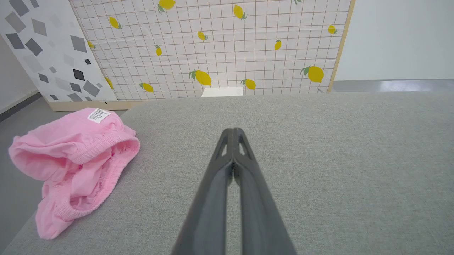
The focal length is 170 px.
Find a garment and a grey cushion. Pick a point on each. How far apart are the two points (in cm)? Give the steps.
Garment: pixel (75, 153), depth ≈ 20.6 cm
Grey cushion: pixel (353, 149), depth ≈ 26.2 cm
Gap across the image ≈ 38.2 cm
Depth gap = 26.2 - 20.6 = 5.6 cm
Straight-line distance = √(gap across the image² + depth gap²) = √(38.2² + 5.6²) = 38.6 cm
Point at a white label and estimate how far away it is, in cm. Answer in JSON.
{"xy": [100, 113], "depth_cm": 26.2}
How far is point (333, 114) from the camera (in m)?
0.340
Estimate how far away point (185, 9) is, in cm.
75.2
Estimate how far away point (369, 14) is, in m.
0.843
